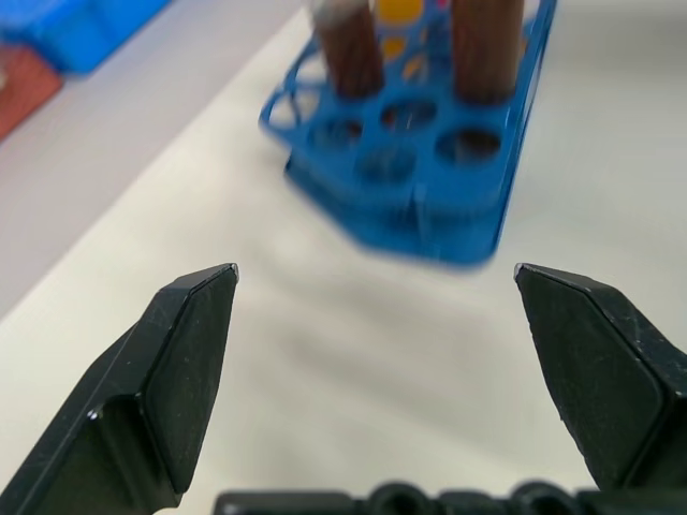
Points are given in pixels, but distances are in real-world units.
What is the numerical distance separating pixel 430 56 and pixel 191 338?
0.208 meters

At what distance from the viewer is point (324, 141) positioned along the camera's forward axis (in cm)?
21.9

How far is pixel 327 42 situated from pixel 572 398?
0.179 m

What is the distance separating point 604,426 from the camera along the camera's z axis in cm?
7.1

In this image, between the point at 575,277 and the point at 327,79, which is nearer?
the point at 575,277

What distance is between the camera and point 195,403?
74 mm

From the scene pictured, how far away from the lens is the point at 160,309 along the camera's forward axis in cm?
7.2

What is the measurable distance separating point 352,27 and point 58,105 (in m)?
0.355

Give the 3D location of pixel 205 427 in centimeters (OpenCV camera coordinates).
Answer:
(-2.6, 3.2, 8.0)

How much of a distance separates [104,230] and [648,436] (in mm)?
306

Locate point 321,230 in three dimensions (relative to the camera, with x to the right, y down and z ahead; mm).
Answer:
(-12, -16, 234)

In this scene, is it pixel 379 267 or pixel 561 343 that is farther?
pixel 379 267

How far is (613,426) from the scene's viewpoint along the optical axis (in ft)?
0.226

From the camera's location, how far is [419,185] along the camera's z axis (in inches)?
7.21

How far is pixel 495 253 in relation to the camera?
0.656 feet

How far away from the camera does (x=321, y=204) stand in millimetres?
235

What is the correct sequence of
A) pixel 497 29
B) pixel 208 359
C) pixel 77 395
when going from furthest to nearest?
pixel 497 29, pixel 208 359, pixel 77 395

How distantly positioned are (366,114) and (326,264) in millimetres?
79

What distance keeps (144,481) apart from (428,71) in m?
0.216

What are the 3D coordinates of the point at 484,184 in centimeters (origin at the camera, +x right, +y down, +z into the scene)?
(5.8, -3.1, 17.4)

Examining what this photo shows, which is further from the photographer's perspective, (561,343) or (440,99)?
(440,99)

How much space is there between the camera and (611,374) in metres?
0.069

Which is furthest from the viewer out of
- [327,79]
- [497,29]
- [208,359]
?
[327,79]
